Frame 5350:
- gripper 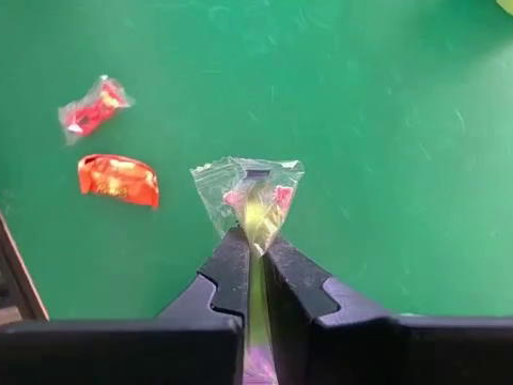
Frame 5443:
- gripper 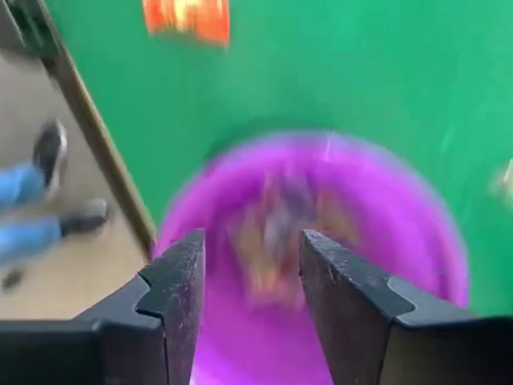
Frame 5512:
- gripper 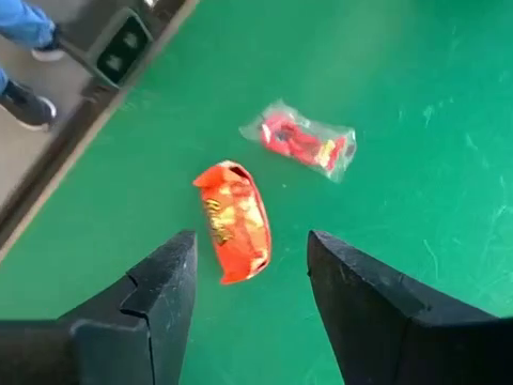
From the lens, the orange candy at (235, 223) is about 226 millimetres away.
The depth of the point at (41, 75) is 243 millimetres.
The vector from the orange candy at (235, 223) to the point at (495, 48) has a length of 220 millimetres.
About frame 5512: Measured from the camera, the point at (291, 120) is 240 millimetres away.
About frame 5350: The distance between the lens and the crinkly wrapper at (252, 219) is 105 millimetres.
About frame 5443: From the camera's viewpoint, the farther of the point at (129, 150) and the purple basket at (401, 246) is the point at (129, 150).
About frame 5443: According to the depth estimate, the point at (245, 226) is 289 millimetres from the camera.
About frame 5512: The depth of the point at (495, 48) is 256 millimetres.
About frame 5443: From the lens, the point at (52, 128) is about 1137 millimetres away.
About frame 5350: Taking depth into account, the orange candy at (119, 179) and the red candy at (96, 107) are 70 millimetres apart.
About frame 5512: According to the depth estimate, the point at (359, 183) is 247 millimetres from the camera.
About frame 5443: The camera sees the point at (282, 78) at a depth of 294 millimetres.
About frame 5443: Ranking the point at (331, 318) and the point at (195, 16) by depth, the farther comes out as the point at (195, 16).
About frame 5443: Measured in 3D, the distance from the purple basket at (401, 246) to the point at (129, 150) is 239 millimetres.
